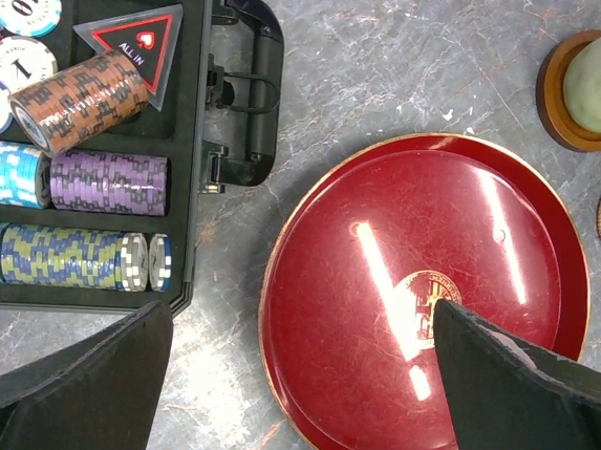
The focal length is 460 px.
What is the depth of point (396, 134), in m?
0.391
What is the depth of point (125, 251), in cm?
29.1
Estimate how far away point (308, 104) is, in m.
0.373
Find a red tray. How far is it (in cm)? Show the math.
Pixel: (433, 220)
Endpoints: (294, 425), (540, 176)
Span in the image = sqrt((540 - 294)^2 + (425 - 176)^2) = 350 px
Physical span ≈ 29.9 cm
Distance = focal length * physical span / span in the image = 460 * 29.9 / 350 = 39.3 cm
